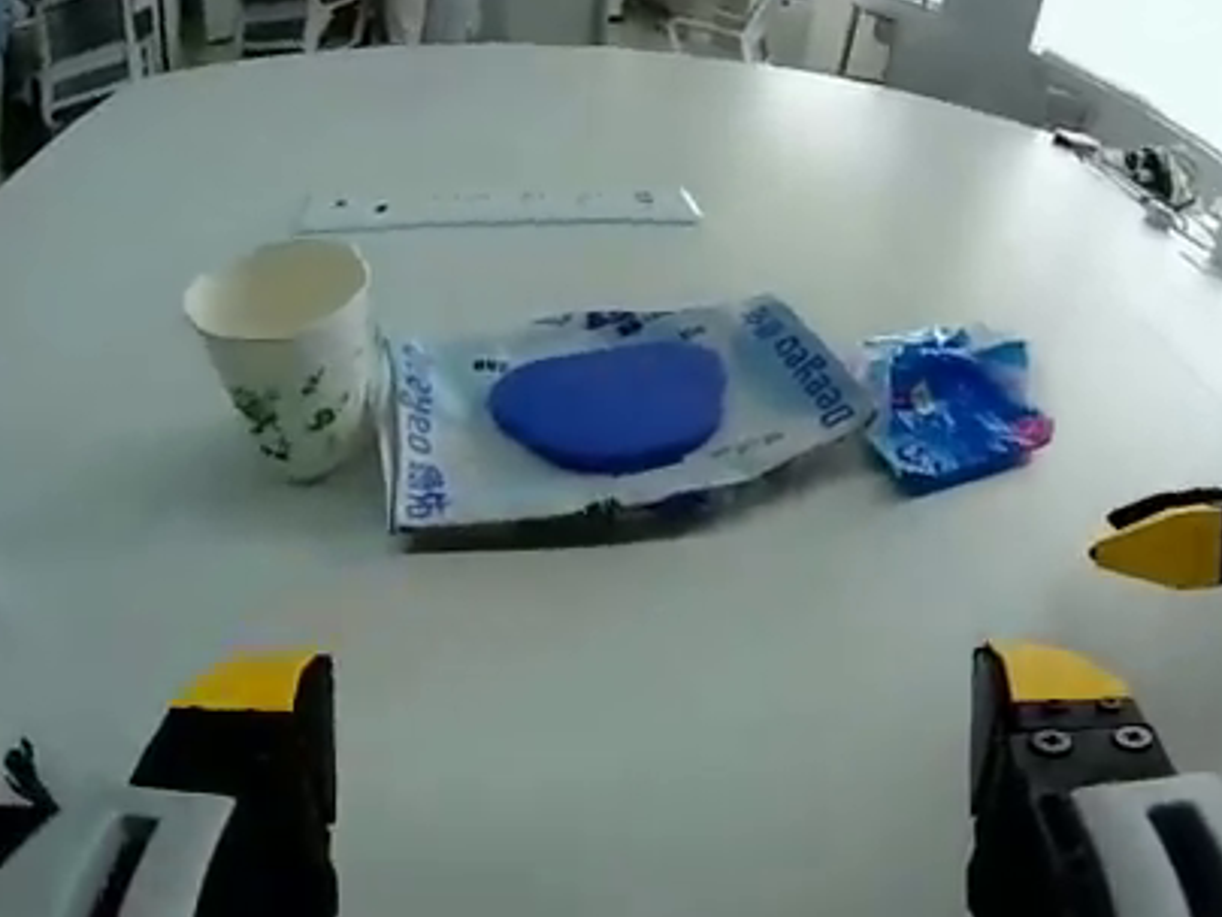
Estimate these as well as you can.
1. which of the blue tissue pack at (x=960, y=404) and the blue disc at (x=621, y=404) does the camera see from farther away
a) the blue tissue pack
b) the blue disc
a
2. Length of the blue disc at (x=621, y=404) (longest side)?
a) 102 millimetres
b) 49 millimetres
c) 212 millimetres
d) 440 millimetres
a
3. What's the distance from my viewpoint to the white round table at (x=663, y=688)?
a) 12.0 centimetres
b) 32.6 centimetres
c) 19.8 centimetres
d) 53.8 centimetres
c
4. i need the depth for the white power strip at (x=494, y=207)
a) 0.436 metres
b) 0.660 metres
a
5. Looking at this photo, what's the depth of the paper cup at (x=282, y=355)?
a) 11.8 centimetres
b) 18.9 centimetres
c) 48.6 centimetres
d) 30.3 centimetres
b
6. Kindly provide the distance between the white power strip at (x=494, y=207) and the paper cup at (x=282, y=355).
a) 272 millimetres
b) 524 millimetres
a
